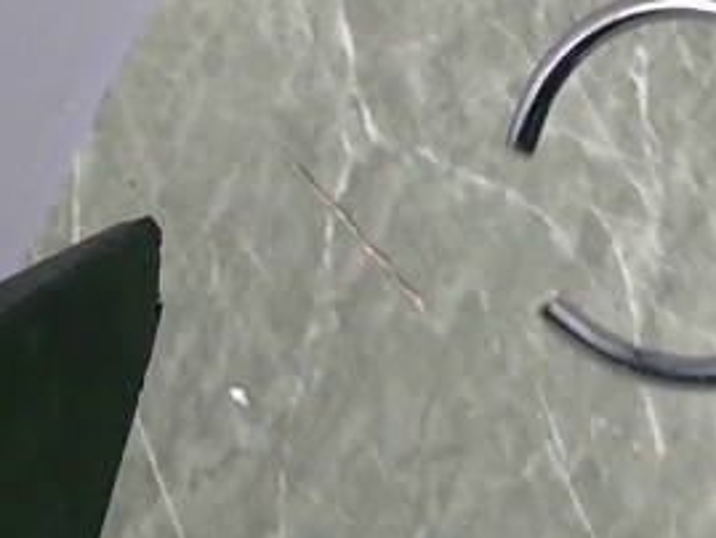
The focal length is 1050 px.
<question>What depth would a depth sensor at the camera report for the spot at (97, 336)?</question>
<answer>134 millimeters</answer>
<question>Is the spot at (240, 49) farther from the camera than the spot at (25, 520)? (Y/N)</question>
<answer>Y</answer>
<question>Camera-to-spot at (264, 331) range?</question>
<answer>518 millimeters</answer>
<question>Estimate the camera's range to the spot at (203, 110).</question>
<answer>528 millimeters</answer>
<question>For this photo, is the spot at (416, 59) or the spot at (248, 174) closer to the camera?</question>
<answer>the spot at (416, 59)</answer>
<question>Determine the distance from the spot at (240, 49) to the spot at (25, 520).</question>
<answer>412 millimeters</answer>
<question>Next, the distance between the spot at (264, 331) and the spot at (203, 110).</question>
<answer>113 millimeters</answer>
